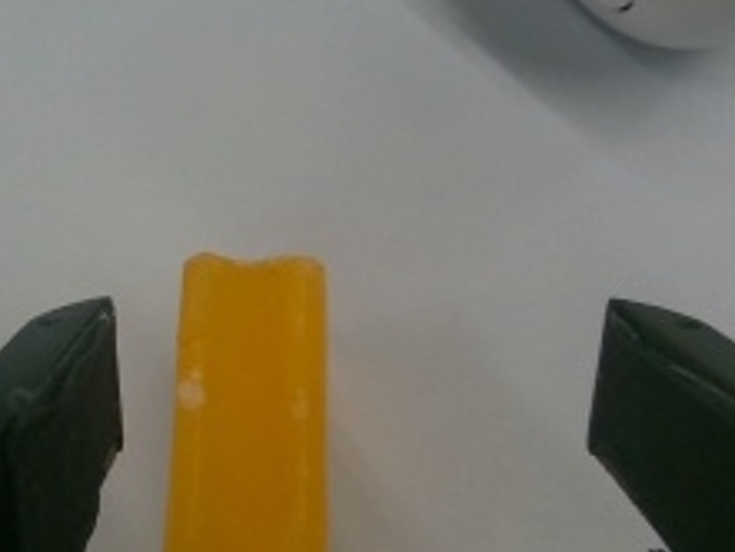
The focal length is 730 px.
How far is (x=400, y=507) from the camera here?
0.188 meters

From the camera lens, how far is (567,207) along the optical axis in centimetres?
22.2

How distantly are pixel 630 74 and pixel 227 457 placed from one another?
0.602ft

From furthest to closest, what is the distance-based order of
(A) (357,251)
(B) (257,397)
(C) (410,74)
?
(C) (410,74) > (A) (357,251) > (B) (257,397)

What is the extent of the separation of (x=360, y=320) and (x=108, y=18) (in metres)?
0.135

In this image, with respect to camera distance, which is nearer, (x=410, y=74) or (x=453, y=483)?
(x=453, y=483)

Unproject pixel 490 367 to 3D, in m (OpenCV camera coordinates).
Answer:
(0.033, 0.025, 0.203)

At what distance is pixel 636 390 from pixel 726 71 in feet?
0.614

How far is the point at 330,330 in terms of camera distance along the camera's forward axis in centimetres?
20.4

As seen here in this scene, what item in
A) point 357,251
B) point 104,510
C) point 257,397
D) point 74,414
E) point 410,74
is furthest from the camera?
point 410,74

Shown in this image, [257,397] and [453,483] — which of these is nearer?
[257,397]

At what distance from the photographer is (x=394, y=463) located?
0.192 metres

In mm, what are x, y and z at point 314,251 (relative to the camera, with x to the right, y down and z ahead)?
(-16, -7, 213)

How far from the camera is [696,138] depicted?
0.233 metres

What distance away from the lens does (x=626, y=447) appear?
9.4 centimetres

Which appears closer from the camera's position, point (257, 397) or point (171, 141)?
point (257, 397)

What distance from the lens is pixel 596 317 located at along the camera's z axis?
210 millimetres

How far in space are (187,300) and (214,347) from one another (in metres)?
0.011

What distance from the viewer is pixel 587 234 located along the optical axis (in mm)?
219

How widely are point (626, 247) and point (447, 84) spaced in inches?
2.93

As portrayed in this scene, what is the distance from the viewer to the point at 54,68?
0.231 m

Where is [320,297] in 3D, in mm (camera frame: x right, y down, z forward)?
(-9, 4, 141)

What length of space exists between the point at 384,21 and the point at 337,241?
0.080 metres
